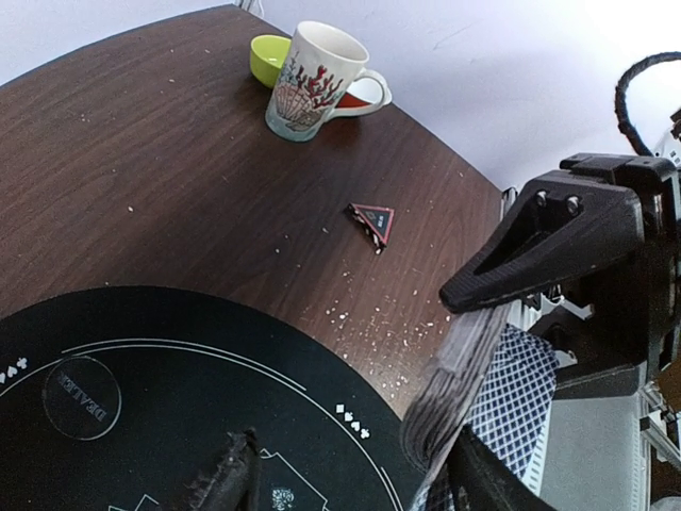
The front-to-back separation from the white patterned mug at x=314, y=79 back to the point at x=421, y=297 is 0.054 m.
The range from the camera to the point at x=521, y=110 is 0.592 m.
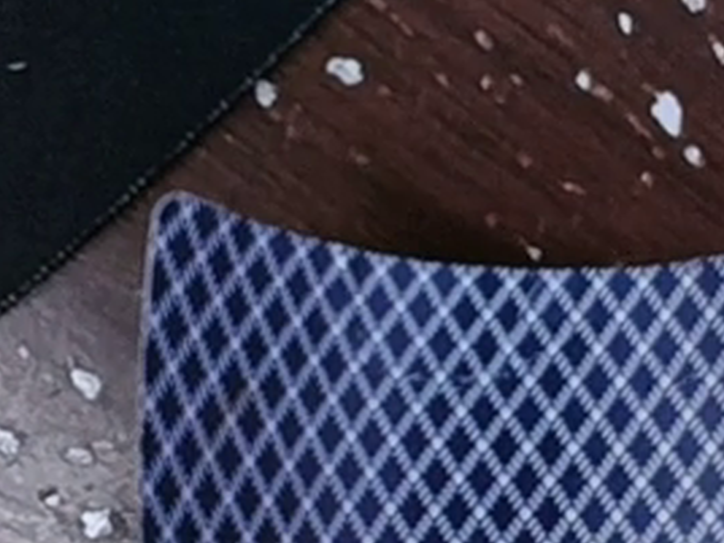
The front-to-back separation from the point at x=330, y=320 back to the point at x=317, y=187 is 0.033 m.
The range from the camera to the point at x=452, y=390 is 0.072 m.
